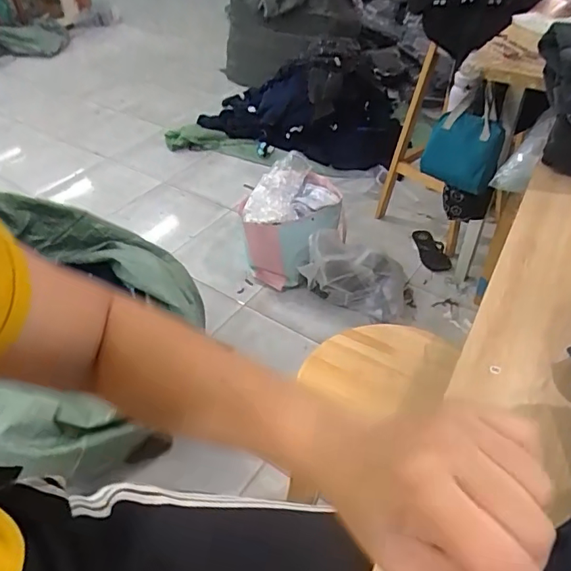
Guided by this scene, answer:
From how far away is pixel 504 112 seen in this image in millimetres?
1213

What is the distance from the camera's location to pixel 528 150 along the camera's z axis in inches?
46.97

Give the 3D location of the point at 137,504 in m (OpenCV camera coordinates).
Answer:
(-0.130, 0.193, 0.439)

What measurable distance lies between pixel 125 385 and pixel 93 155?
8.737 ft

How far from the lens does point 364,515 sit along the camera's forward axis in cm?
22.6

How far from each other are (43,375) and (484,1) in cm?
153.8

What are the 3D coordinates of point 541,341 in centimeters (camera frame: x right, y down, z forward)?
(29.0, 6.4, 56.5)

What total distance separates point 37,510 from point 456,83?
1.286m

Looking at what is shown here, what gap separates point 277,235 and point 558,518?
126.4cm

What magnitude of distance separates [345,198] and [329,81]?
561 millimetres

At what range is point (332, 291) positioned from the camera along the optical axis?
1.636 metres

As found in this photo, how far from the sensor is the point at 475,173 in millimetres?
1318

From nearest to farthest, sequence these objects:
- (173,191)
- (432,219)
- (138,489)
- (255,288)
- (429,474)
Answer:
(429,474)
(138,489)
(255,288)
(432,219)
(173,191)

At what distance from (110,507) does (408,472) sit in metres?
0.329

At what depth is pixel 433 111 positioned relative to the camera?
8.264 feet

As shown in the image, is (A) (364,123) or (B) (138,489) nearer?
(B) (138,489)

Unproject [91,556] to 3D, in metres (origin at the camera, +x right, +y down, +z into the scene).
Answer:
(-0.145, 0.202, 0.372)

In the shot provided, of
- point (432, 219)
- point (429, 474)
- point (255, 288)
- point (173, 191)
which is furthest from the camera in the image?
point (173, 191)

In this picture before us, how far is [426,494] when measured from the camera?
196mm

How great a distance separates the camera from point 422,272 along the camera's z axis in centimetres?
180.2

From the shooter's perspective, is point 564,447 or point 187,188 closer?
point 564,447

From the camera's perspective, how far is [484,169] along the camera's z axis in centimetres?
130.2

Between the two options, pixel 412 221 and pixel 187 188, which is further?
pixel 187 188
